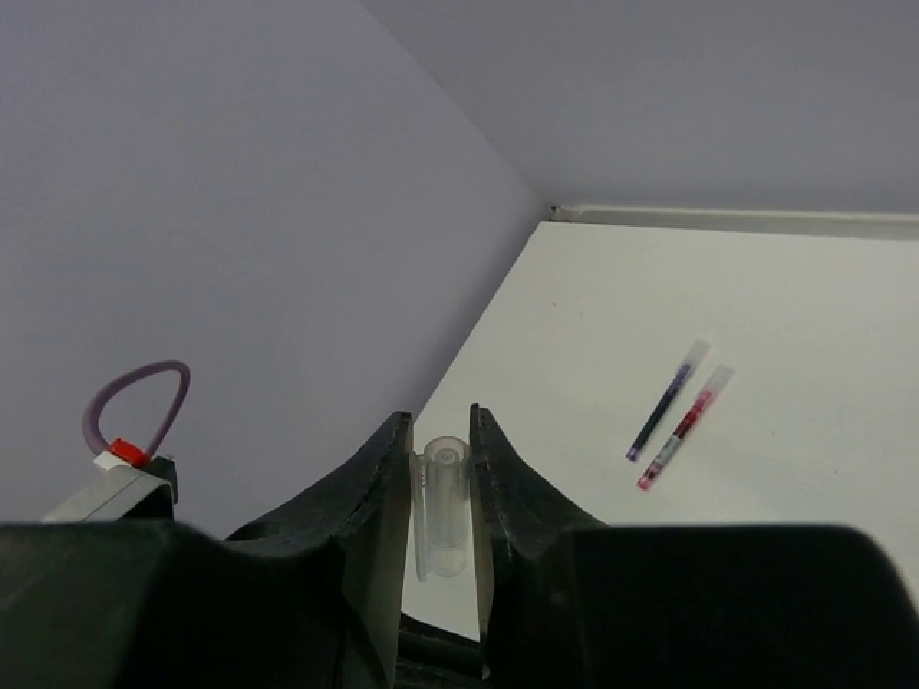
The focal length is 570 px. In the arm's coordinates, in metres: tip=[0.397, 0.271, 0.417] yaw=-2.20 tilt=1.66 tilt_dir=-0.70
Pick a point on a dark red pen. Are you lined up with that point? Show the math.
Dark red pen: pixel (689, 419)
Going straight down, the gripper lands: below the picture
Offset right in the picture ≈ -0.020 m
Offset up in the picture ≈ 0.245 m
Picture right, in the arm's axes = (cos(yaw), sin(yaw)) = (cos(-2.20), sin(-2.20)) = (-0.589, -0.808)
Picture up, in the arm's axes = (-sin(yaw), cos(yaw)) = (0.808, -0.589)
Move = offset right · picture right + offset up · picture up = -0.020 · (-0.589, -0.808) + 0.245 · (0.808, -0.589) = (0.210, -0.128) m
New position = tip + move = (0.397, 0.271) + (0.210, -0.128) = (0.607, 0.143) m
Length of the move = √(0.210² + (-0.128)²) = 0.246 m
Lined up (within 0.02 m)? 0.246 ≥ 0.02, so no
